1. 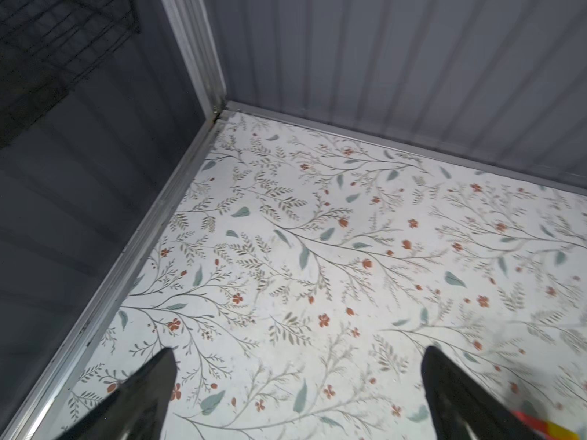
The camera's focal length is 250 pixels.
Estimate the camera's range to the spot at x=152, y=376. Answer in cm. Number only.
8.1
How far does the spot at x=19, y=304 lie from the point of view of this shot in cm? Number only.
31.3
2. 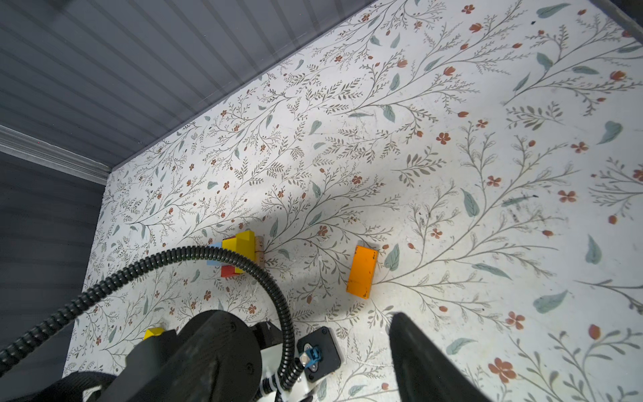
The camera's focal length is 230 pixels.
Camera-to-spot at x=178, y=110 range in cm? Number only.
63.3
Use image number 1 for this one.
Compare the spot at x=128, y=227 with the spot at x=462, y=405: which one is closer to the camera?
spot at x=462, y=405
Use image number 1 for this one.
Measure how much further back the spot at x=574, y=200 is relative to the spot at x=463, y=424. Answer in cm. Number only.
35.7
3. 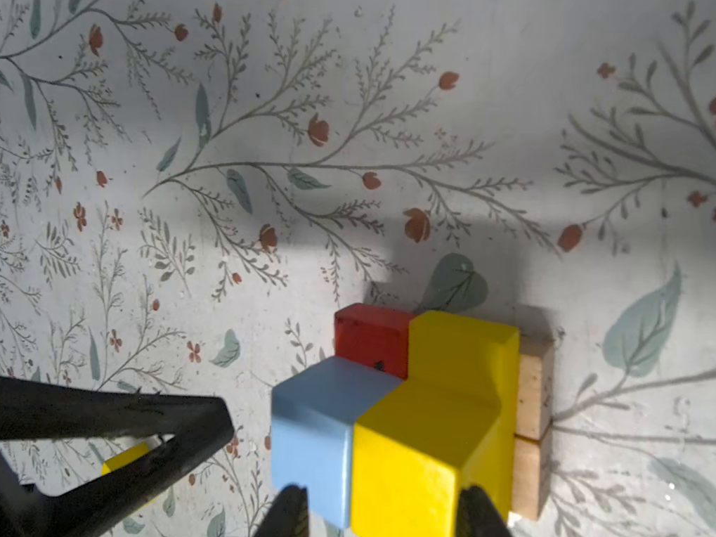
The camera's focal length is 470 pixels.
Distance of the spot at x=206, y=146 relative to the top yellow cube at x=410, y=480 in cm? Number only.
17.7
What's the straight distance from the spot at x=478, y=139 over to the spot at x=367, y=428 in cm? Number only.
9.0
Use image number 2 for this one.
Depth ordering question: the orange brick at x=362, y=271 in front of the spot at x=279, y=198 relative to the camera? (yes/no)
yes
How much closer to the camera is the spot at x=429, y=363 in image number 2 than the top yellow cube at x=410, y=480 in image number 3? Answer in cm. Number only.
4.7
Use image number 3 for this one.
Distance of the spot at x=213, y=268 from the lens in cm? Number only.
24.3
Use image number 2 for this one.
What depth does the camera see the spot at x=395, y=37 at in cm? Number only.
39.9
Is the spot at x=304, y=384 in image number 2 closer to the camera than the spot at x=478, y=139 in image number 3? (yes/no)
no
